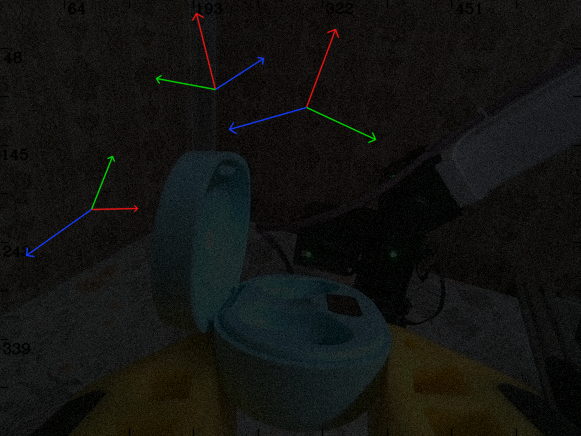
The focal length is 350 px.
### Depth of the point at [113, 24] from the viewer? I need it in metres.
0.573 metres

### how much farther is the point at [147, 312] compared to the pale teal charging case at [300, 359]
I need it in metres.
0.455 metres

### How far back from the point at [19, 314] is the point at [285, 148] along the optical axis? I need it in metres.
0.294 metres

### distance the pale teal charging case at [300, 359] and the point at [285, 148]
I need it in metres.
0.742 metres

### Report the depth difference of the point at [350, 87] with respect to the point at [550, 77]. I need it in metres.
0.404 metres

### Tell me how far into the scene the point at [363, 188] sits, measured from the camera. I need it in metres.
0.748 metres

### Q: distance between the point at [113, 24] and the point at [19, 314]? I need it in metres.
0.468 metres

